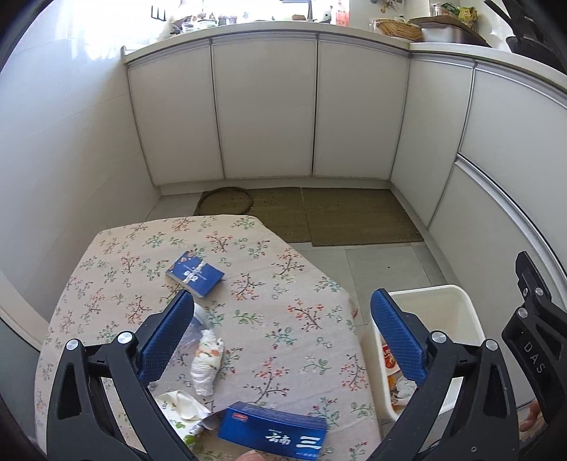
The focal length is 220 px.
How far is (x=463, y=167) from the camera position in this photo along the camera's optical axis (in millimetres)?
482

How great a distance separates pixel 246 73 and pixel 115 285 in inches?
32.17

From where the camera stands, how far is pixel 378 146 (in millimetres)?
893

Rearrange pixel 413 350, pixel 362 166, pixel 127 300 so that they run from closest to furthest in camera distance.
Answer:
pixel 413 350 → pixel 127 300 → pixel 362 166

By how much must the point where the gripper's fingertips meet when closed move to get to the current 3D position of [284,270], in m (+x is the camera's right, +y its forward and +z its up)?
(0.002, 0.259, -0.034)

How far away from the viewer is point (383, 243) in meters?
0.793

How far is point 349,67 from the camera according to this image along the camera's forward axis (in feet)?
2.148

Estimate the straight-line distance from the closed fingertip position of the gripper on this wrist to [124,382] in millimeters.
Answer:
102

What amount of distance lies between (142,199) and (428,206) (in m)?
1.253

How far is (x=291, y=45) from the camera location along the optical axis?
0.600m

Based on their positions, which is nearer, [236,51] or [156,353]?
[156,353]

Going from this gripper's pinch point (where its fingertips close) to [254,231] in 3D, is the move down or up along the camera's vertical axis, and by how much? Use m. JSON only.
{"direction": "up", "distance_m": 0.037}

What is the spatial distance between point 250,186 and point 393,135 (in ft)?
2.414

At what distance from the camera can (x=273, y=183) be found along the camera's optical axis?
41.16 inches

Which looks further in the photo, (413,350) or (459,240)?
(459,240)

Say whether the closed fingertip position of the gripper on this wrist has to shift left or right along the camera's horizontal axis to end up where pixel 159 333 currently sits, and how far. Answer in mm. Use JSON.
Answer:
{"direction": "left", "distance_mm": 49}

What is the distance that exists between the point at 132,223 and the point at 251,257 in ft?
2.463

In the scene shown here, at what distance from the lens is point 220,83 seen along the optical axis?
27.14 inches

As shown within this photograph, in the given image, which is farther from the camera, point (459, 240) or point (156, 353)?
point (459, 240)

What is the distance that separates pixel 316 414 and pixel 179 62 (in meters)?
1.088

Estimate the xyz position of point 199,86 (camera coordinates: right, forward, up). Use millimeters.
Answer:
(-335, 689, 582)

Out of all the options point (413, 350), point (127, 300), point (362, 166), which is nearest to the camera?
point (413, 350)

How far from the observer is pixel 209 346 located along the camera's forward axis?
246mm

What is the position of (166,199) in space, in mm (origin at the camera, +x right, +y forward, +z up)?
(-628, 1047, 177)

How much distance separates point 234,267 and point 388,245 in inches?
25.36

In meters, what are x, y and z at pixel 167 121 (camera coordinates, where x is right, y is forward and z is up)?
(-0.505, 0.771, 0.483)

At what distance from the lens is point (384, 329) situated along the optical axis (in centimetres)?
8.7
